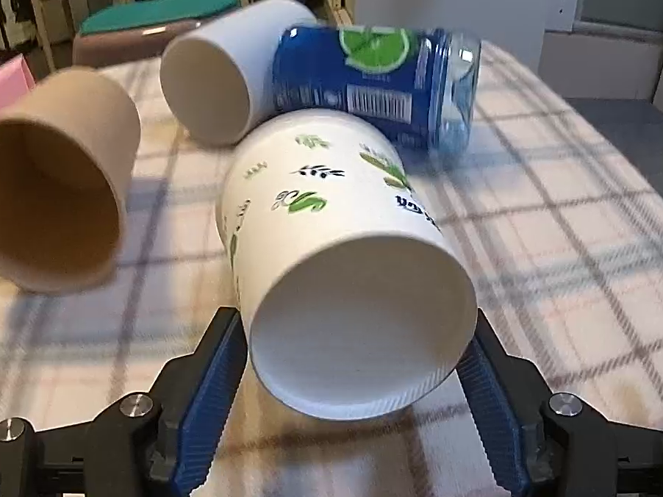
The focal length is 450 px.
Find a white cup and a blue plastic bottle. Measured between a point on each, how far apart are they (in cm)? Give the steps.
White cup: pixel (355, 295), depth ≈ 9.6 cm
Blue plastic bottle: pixel (411, 82), depth ≈ 22.1 cm
Gap in the image plane ≈ 8.6 cm
Depth gap = 22.1 − 9.6 = 12.5 cm
Total distance = √(gap in the image plane² + depth gap²) = √(8.6² + 12.5²) = 15.2 cm
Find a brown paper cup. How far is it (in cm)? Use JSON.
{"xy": [40, 179], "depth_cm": 21.4}
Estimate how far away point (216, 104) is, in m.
0.255
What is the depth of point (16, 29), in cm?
200.2
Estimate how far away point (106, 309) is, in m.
0.173
